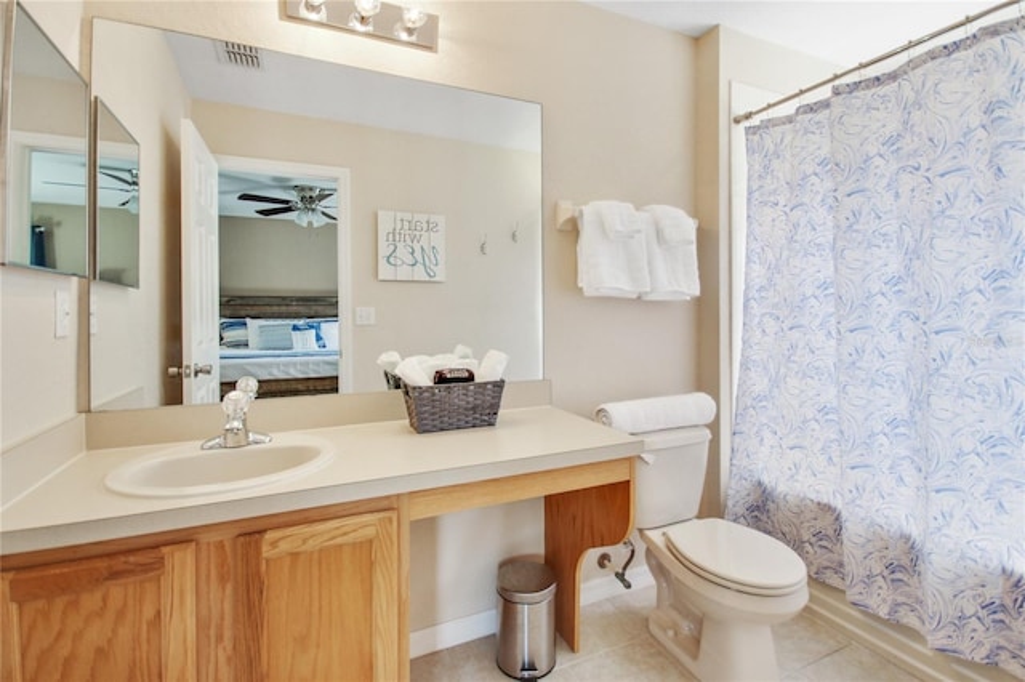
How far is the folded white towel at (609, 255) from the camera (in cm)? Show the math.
Edge pixels: (613, 200), (613, 297)
Real size: about 38.8 cm
Apparent size = 297 - 200 = 97 px
Focal length: about 480 px
Distance from the camera = focal length * real size / apparent size = 480 * 38.8 / 97 = 192.0 cm
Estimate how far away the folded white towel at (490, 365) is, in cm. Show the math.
Edge pixels: (479, 365), (507, 365)
Real size: about 9.5 cm
Apparent size = 507 - 479 = 28 px
Distance from the camera = focal length * real size / apparent size = 480 * 9.5 / 28 = 162.9 cm
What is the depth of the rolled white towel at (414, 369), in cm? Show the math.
Edge pixels: (395, 371), (433, 371)
Real size: about 11.9 cm
Apparent size = 433 - 395 = 38 px
Distance from the camera = focal length * real size / apparent size = 480 * 11.9 / 38 = 150.3 cm
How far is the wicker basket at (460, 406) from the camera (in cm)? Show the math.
Edge pixels: (405, 408), (501, 403)
Real size: about 30.5 cm
Apparent size = sqrt((501 - 405)^2 + (408 - 403)^2) = 96 px
Distance from the camera = focal length * real size / apparent size = 480 * 30.5 / 96 = 152.5 cm
